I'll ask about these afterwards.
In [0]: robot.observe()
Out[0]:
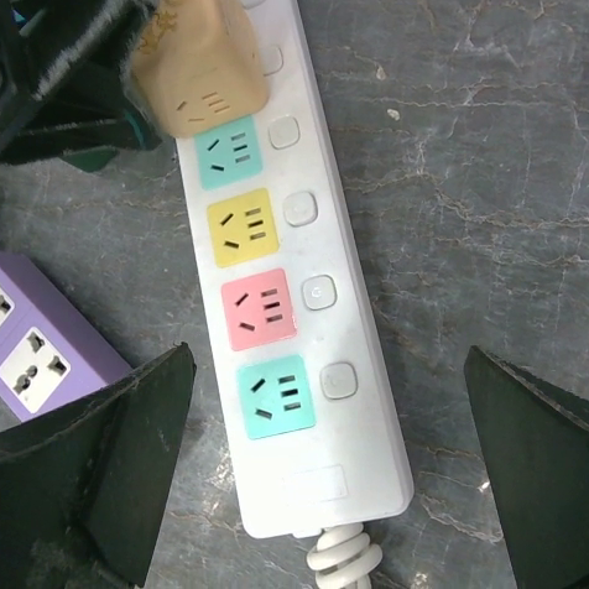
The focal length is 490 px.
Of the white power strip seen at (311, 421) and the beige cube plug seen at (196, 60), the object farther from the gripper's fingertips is the beige cube plug.
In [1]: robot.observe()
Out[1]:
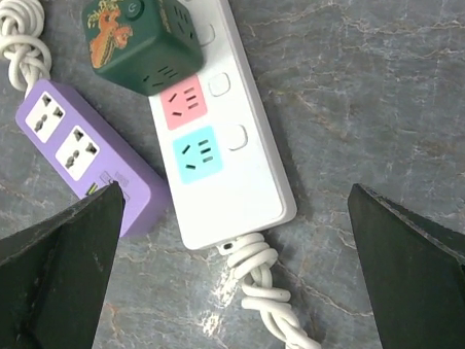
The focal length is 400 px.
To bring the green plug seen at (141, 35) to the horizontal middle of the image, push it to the right.
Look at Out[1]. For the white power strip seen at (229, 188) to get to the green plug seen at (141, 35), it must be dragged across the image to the left.
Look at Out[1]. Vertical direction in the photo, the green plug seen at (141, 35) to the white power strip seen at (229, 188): down.
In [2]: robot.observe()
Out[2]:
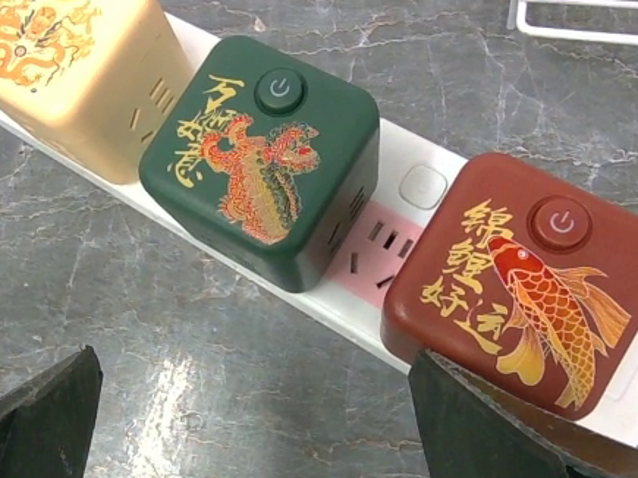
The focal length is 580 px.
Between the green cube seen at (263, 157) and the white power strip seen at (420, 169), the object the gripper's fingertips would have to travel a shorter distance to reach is the green cube.
